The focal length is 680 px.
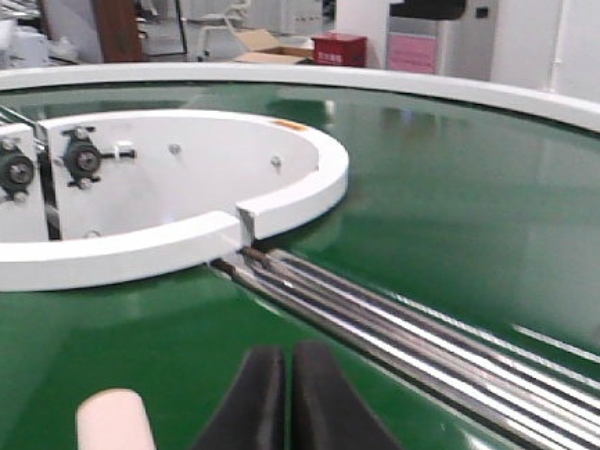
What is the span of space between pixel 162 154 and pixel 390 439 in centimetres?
113.2

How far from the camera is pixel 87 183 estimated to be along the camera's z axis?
115.1 cm

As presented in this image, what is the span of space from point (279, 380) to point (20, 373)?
1.554ft

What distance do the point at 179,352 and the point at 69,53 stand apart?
1.894m

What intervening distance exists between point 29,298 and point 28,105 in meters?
0.932

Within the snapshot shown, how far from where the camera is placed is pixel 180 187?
1.183 metres

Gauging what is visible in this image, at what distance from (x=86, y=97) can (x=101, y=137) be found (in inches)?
16.67

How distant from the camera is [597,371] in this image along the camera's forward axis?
53.2cm

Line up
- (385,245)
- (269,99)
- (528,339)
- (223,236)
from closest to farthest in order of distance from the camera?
(528,339), (223,236), (385,245), (269,99)

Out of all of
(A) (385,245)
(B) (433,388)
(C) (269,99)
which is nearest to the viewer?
(B) (433,388)

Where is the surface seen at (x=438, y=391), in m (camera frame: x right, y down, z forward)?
(0.101, 0.121, 0.504)

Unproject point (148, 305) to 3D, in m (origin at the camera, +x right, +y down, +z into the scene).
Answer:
(-0.137, 0.073, 0.617)

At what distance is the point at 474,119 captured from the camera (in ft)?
4.297

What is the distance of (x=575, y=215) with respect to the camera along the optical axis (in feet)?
2.748

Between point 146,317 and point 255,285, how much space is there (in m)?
0.115

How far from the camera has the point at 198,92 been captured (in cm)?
158.2

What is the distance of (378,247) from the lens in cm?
75.3

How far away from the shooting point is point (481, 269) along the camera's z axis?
696 millimetres

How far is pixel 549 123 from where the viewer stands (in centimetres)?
127.2

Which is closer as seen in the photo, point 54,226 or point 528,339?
point 528,339

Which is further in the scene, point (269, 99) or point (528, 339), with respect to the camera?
point (269, 99)

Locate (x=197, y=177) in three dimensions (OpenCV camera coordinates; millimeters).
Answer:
(-178, -82, 1177)

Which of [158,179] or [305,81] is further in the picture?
[305,81]
